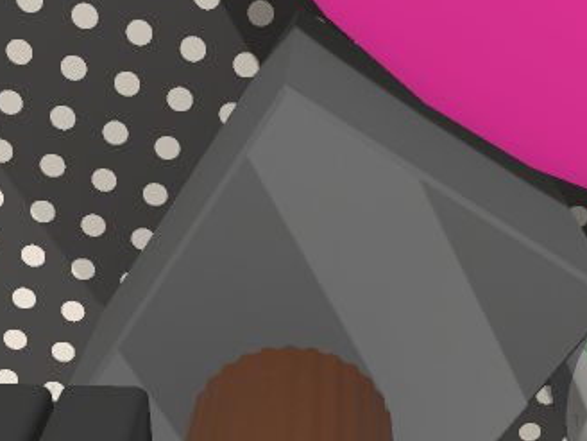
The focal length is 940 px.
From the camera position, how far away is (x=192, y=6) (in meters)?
0.155

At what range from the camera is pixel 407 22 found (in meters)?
0.134

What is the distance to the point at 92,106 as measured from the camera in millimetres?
163

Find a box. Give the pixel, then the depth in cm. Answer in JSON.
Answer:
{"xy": [357, 266], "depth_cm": 11.9}

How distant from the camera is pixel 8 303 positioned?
0.180 meters

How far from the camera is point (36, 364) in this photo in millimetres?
185

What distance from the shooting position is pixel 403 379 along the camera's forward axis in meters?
0.126

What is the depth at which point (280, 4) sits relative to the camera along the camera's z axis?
0.507 feet

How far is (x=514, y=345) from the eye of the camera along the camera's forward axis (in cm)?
12.3
